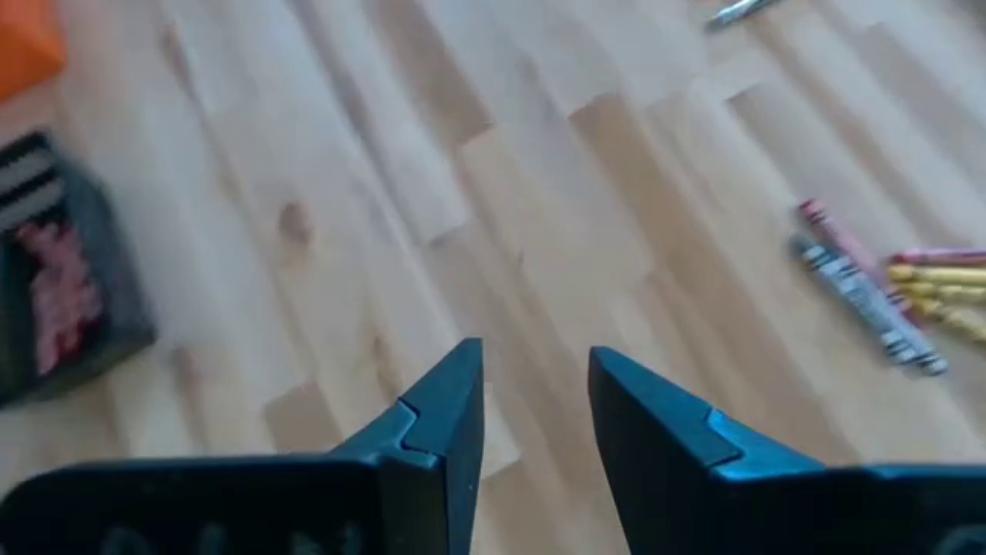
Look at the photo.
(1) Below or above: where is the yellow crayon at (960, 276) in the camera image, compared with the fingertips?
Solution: above
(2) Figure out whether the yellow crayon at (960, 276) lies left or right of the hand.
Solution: right
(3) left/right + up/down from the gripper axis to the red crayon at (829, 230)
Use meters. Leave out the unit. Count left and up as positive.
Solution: [-0.182, -0.021]
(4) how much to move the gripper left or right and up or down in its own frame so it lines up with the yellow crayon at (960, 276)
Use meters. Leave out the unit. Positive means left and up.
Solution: [-0.246, -0.041]
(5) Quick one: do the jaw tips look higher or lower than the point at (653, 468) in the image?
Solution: higher
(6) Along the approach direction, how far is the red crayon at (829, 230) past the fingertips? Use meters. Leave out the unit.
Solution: 0.188
